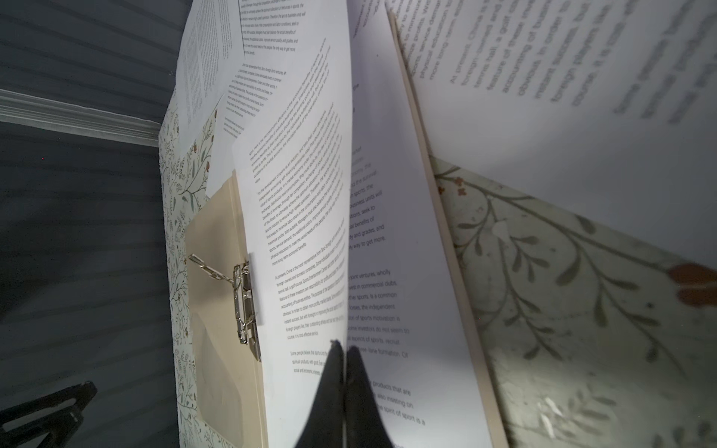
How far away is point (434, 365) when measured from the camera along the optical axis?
0.130 m

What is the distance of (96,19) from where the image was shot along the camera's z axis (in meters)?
0.424

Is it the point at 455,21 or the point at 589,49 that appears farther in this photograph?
the point at 455,21

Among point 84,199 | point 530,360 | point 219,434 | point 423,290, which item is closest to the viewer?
point 530,360

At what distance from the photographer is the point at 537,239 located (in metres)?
0.101

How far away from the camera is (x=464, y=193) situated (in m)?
0.121

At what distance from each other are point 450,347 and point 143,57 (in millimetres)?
696

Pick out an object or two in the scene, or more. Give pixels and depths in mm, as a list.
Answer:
- sheet (303, 194): 209 mm

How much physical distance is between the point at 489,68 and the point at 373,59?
0.071 metres

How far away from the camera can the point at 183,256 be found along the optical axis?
487mm

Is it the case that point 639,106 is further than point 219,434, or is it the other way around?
point 219,434

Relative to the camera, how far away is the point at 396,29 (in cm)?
14.6

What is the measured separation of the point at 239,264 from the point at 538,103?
29.2 cm

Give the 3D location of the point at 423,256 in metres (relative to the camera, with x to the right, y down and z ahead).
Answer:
(0.042, 0.019, 0.134)

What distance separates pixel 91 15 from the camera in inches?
16.40

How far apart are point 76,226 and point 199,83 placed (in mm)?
430

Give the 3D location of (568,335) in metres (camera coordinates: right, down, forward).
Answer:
(0.084, 0.041, 0.095)

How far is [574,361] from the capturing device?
93 mm
